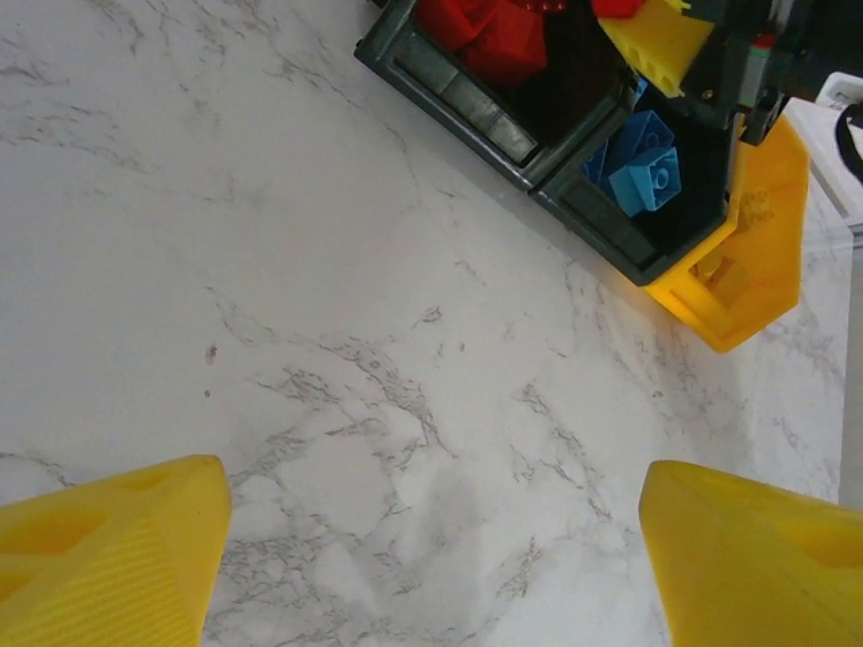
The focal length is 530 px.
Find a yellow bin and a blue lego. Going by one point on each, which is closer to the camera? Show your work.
Yellow bin: pixel (735, 283), depth: about 41.0 cm
Blue lego: pixel (645, 182), depth: about 34.1 cm
Comparison: 34.1 < 41.0
Closer: blue lego
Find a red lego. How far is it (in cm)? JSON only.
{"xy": [507, 53], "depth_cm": 29.1}
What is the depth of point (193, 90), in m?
0.222
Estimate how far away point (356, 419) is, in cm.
25.6
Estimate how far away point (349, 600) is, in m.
0.246
